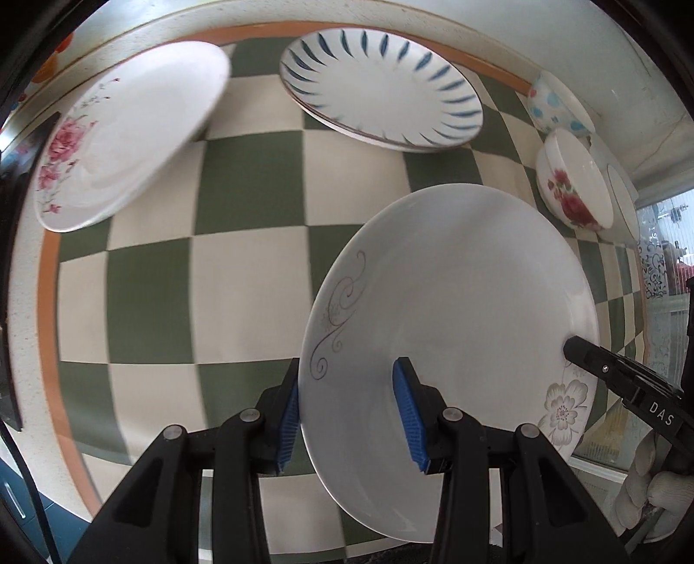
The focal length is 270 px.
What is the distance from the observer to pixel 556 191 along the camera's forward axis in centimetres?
18.3

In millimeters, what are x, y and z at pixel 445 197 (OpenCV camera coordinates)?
(48, -49, 123)

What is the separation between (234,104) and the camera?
174 mm

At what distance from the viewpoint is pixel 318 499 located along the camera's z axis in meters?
0.141

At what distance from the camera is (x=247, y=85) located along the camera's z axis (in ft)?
0.587

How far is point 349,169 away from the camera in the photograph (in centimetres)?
18.0

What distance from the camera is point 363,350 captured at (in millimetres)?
122

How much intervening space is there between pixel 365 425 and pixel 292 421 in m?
0.047

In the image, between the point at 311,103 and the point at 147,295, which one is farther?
the point at 311,103

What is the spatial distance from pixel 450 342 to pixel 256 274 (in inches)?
4.78

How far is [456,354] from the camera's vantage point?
0.140 metres

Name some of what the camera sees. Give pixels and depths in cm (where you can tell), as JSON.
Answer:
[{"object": "glass partition", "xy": [668, 269]}, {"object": "rose-patterned plate", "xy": [126, 129]}, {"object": "blue-striped plate", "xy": [382, 87], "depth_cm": 20.2}]

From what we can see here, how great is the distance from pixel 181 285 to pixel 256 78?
0.206m

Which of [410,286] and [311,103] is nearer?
[410,286]

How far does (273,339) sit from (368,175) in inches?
5.19

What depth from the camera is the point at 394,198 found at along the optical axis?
182mm

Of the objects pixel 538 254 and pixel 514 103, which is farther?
pixel 514 103

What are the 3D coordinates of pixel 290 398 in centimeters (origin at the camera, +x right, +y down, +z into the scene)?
(-2.1, 3.6, 8.6)
